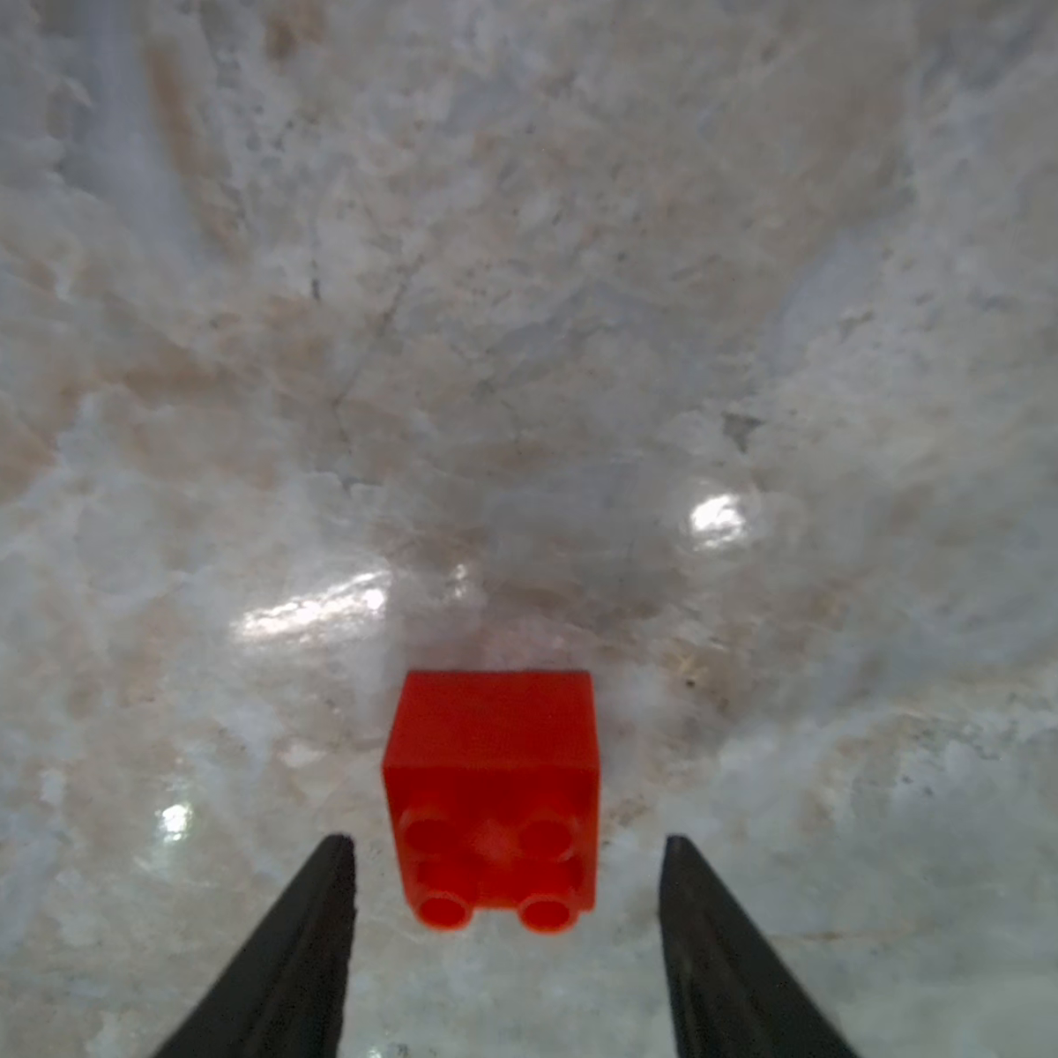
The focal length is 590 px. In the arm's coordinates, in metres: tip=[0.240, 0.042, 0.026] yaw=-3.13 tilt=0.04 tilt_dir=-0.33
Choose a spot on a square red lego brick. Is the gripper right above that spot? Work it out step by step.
Square red lego brick: pixel (492, 758)
Spot straight below the gripper: (522, 868)
Error right in the image ≈ -0.005 m
Error up in the image ≈ 0.021 m
Image right, in the arm's axes = (cos(yaw), sin(yaw)) = (cos(-3.13), sin(-3.13)) = (-1.000, -0.012)
Image up, in the arm's axes = (-sin(yaw), cos(yaw)) = (0.012, -1.000)
Move = error right · image right + error up · image up = -0.005 · (-1.000, -0.012) + 0.021 · (0.012, -1.000) = (0.005, -0.021) m
Goal = tip + move = (0.240, 0.042) + (0.005, -0.021) = (0.245, 0.021) m
Distance to move = √(0.005² + (-0.021)²) = 0.022 m
Lined up (within 0.02 m)? 0.022 ≥ 0.02, so no
